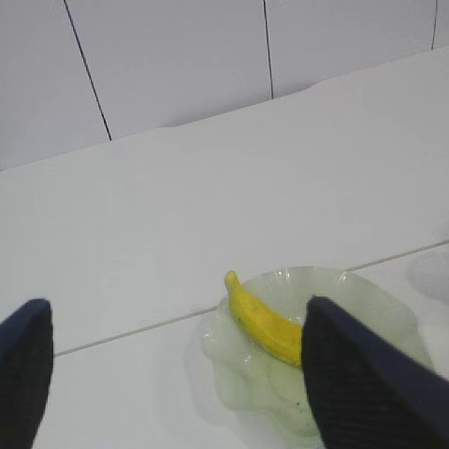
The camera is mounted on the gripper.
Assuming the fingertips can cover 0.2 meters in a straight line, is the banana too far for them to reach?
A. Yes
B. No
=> A
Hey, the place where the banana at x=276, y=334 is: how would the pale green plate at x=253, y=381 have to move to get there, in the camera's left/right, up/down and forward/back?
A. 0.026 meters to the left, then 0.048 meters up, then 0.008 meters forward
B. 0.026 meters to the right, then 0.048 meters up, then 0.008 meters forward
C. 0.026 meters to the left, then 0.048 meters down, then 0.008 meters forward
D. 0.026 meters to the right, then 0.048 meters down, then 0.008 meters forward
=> B
